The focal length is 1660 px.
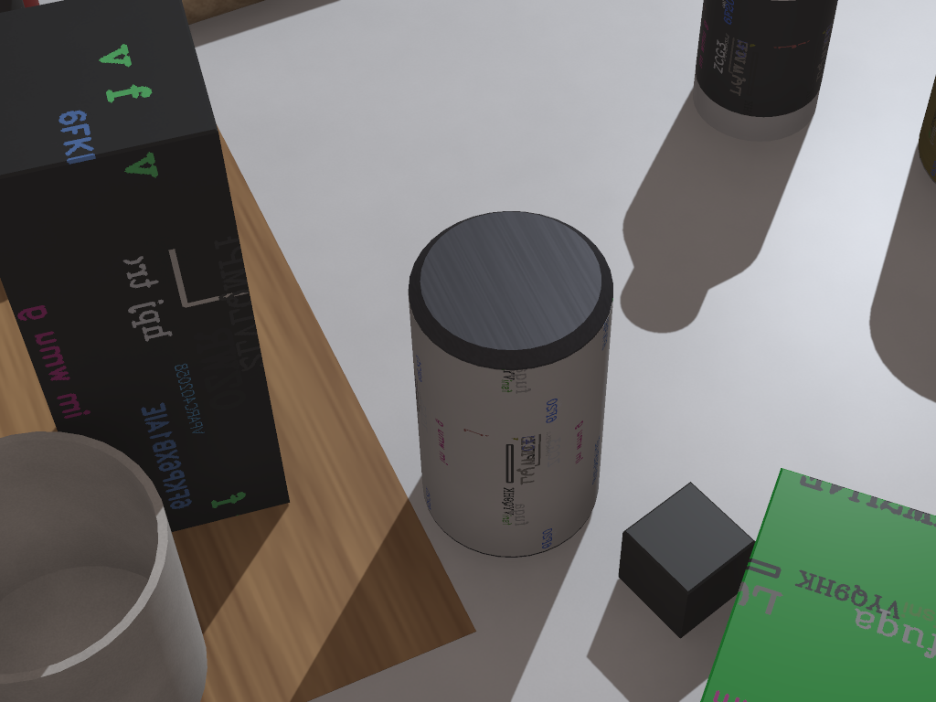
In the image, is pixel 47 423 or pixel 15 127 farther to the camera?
pixel 47 423

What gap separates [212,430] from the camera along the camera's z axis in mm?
575

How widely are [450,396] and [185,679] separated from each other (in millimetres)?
131

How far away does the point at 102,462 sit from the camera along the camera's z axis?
0.543 metres

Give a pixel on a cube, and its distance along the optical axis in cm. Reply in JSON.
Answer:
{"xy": [685, 558], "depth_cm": 56.8}

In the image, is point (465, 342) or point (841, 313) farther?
point (841, 313)

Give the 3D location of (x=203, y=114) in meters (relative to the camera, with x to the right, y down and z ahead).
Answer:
(-0.075, -0.067, 0.473)

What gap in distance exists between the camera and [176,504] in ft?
1.978

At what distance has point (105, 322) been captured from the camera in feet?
1.697

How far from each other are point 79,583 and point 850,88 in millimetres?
406

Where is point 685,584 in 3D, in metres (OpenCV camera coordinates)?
(0.074, 0.079, 0.562)

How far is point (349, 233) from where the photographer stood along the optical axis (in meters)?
0.707

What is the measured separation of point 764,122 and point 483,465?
0.251 meters

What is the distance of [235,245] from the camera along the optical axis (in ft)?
1.664

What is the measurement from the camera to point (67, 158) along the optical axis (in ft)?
1.520

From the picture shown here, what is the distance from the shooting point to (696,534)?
574 mm

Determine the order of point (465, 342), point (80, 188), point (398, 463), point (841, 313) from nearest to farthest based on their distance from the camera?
point (80, 188) → point (465, 342) → point (398, 463) → point (841, 313)

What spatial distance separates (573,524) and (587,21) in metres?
0.288
